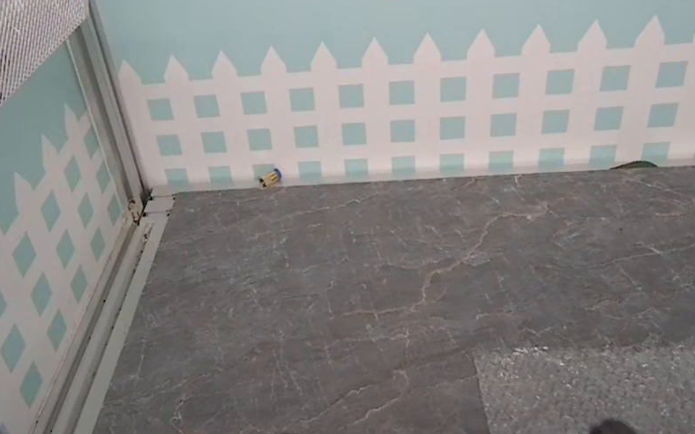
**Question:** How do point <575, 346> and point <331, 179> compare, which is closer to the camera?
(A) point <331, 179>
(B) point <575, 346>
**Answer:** B

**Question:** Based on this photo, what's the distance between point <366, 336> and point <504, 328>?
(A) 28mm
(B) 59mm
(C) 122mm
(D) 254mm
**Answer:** C

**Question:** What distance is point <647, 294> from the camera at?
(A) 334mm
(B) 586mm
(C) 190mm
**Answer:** B

